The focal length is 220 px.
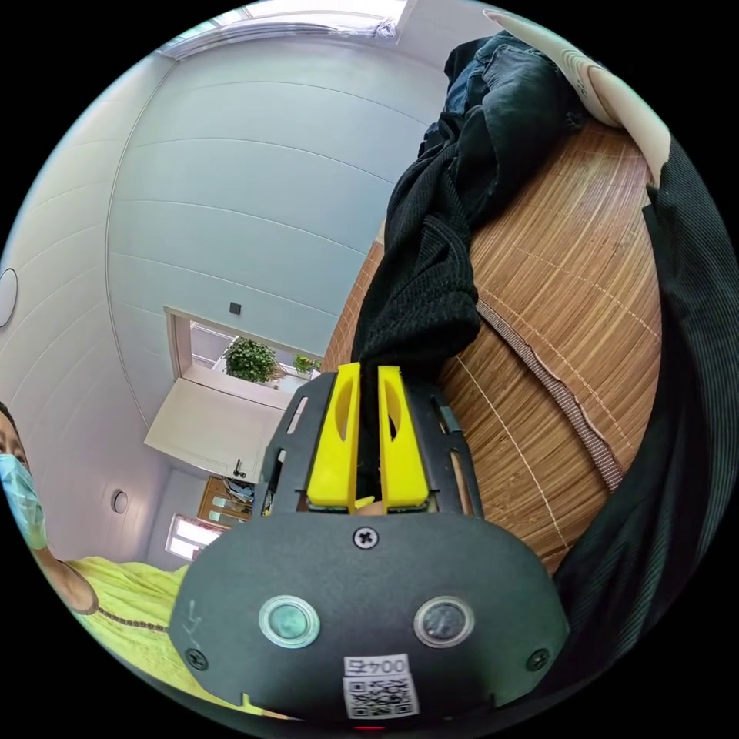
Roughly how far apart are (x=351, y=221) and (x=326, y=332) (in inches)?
37.17

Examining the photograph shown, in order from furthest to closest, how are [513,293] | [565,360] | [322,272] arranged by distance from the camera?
[322,272]
[513,293]
[565,360]

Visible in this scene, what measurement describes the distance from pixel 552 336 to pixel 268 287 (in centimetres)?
179.3

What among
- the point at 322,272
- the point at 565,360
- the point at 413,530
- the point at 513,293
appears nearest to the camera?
the point at 413,530

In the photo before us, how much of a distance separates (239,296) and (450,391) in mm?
1845

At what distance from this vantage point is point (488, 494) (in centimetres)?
18.0

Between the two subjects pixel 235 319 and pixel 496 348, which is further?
pixel 235 319

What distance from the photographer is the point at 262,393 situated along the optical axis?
8.536 ft

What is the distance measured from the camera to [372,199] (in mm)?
1149

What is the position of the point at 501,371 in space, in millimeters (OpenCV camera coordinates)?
(141, -5, 210)

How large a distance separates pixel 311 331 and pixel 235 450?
5.011 ft

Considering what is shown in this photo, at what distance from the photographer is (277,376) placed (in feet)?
10.178

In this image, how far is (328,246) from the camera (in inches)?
53.03

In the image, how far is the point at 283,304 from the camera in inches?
64.41

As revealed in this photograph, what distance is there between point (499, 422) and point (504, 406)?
0.058 feet

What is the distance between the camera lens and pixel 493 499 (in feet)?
0.567

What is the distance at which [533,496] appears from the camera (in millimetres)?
138

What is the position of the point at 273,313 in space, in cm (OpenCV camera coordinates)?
(-83.1, -52.7, 168.6)

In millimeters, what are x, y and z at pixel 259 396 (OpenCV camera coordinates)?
(-1438, 260, 2564)

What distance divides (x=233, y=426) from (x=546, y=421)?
269.6 cm

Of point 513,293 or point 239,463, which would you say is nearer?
point 513,293

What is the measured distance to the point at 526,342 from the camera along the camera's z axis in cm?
18.2

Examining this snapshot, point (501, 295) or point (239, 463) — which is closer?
point (501, 295)
